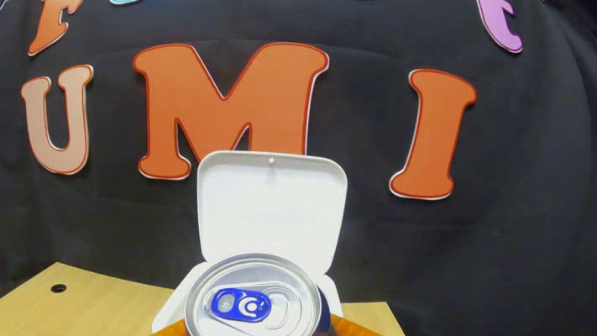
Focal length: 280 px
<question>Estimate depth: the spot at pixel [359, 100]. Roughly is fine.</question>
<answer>approximately 465 millimetres</answer>
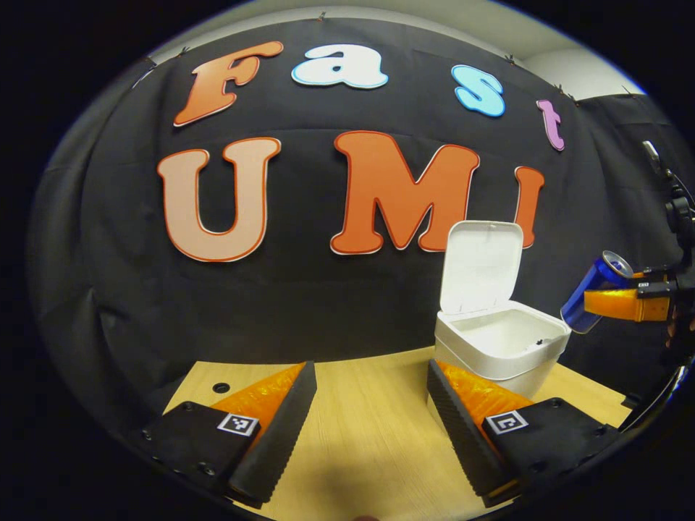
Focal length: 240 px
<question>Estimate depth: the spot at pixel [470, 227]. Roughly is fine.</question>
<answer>approximately 382 millimetres</answer>
